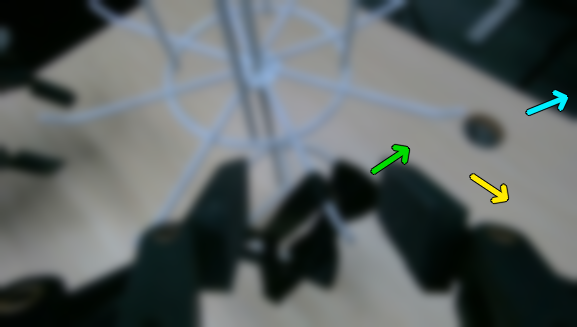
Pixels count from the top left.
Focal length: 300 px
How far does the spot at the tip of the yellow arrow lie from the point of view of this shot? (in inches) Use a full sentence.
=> The distance from the camera to the spot at the tip of the yellow arrow comes out to 12.9in.
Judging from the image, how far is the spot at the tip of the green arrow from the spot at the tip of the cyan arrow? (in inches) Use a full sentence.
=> The 3D distance between the spot at the tip of the green arrow and the spot at the tip of the cyan arrow comes to 48.5in.
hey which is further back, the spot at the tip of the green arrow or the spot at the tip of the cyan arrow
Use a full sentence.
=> Of the spot at the tip of the green arrow and the spot at the tip of the cyan arrow, the one with the larger depth is the spot at the tip of the cyan arrow.
